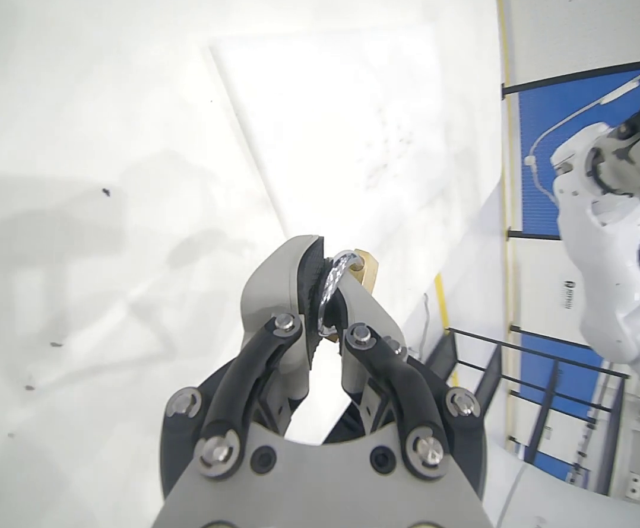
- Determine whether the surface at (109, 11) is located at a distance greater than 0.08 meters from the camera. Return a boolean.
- true
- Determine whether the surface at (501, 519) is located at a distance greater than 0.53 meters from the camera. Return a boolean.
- false
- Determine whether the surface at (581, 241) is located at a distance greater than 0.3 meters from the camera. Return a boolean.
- true
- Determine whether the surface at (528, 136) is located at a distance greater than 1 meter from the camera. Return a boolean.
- true
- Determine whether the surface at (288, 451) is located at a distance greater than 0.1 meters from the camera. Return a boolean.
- false
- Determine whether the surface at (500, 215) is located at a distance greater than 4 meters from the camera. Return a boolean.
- false
